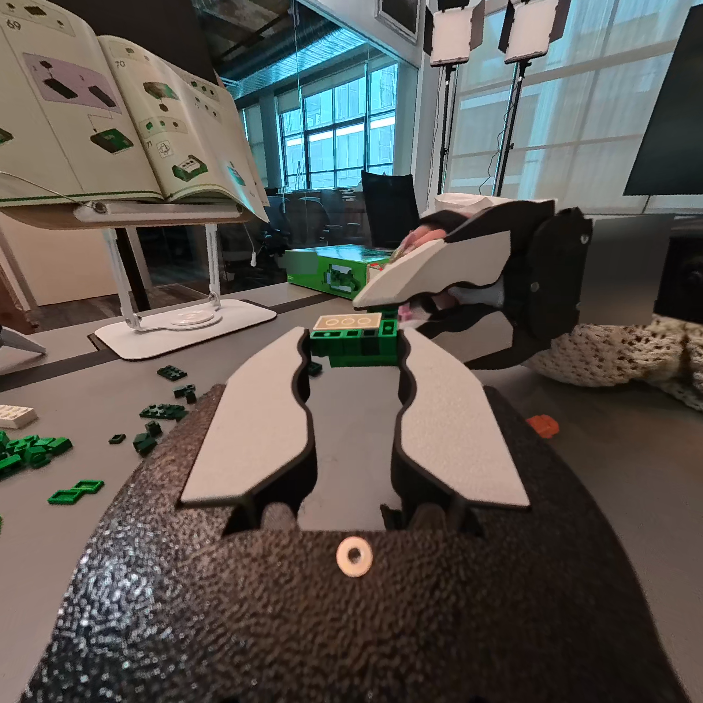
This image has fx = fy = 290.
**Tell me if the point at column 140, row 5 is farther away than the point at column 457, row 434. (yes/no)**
Yes

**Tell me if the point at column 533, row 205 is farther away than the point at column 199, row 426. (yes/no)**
Yes

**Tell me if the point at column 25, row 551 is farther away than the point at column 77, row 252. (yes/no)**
No

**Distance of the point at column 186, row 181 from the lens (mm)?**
Approx. 358 millimeters

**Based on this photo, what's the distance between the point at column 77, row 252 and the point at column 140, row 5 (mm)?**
Approx. 3448 millimeters

